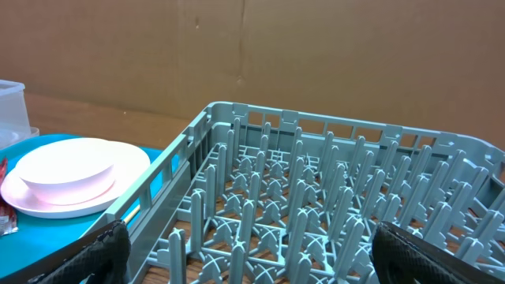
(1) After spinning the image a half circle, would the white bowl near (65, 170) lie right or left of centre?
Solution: Right
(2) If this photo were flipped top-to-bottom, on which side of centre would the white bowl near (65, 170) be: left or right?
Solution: Left
